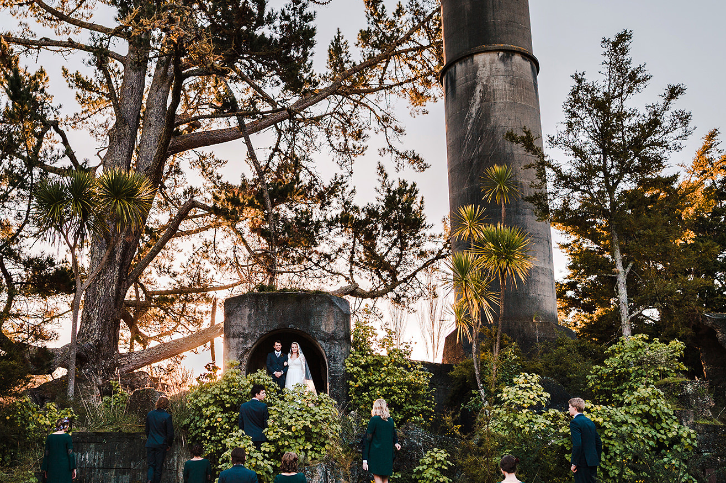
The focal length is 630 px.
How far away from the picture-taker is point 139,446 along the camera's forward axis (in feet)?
29.5

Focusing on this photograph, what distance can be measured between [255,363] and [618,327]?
25.4 feet

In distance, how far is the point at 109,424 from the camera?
400 inches

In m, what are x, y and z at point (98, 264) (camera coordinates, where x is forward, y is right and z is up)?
(14.73, -6.43, -0.56)

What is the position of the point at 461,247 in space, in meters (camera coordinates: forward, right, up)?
(15.65, 2.35, -0.16)

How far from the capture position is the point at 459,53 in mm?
16534

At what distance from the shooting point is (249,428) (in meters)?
8.58

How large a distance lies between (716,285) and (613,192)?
23.5ft

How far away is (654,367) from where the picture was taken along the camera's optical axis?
30.7 feet

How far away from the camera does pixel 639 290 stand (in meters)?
13.0

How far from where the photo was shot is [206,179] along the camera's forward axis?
18.5 m

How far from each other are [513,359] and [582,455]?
4.75 metres

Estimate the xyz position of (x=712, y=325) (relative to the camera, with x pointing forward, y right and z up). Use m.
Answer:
(12.69, 6.65, -1.64)

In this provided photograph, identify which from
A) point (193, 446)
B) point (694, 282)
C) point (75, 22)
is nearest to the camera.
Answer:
point (193, 446)

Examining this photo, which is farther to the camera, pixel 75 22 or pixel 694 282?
pixel 75 22

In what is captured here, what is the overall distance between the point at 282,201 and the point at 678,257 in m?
8.97

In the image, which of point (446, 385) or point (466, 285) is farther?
point (446, 385)

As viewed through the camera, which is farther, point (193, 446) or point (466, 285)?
point (466, 285)

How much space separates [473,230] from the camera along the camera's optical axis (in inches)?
487

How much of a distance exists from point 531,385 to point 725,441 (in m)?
2.41

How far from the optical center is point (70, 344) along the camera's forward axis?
1272cm

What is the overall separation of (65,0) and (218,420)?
12884 mm

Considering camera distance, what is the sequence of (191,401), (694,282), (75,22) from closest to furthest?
(191,401) < (694,282) < (75,22)
